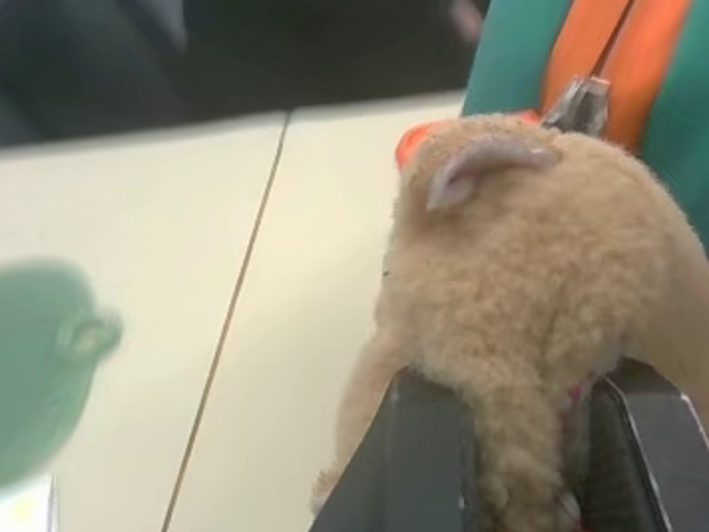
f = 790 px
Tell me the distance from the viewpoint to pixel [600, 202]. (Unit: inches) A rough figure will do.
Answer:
3 in
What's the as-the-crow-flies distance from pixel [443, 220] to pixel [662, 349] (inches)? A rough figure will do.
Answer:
1 in
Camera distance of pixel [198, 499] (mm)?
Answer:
406 mm
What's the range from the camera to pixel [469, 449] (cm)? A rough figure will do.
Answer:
7 cm
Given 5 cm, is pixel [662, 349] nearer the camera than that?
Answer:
No
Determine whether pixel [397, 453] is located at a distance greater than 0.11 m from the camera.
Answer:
No
